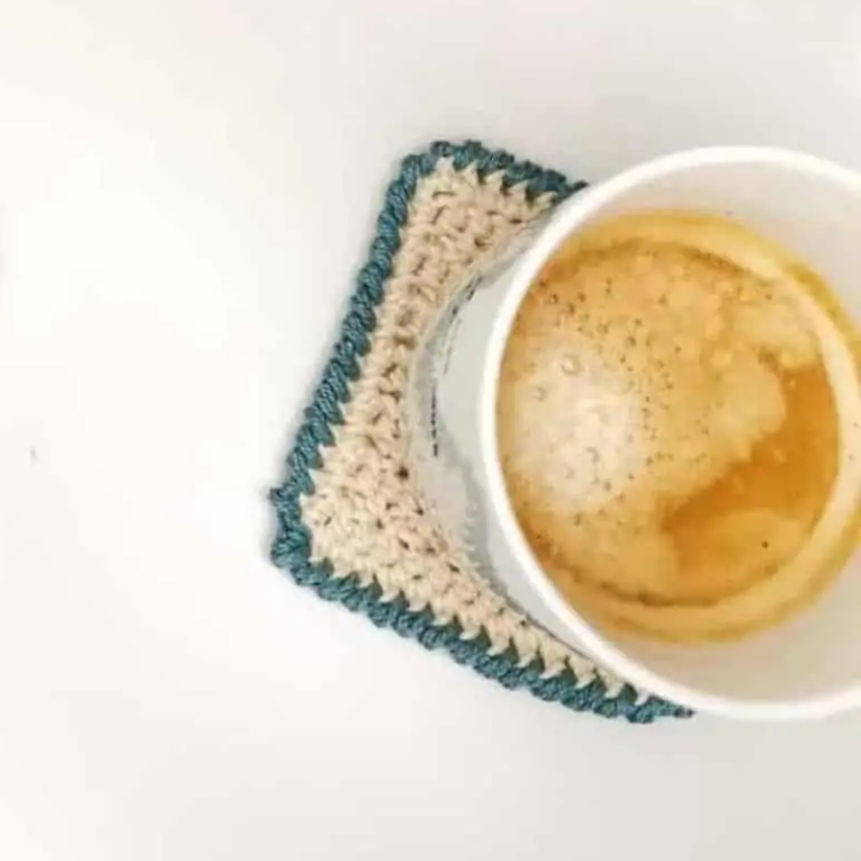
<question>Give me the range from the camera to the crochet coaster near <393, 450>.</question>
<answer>59.9 centimetres.</answer>
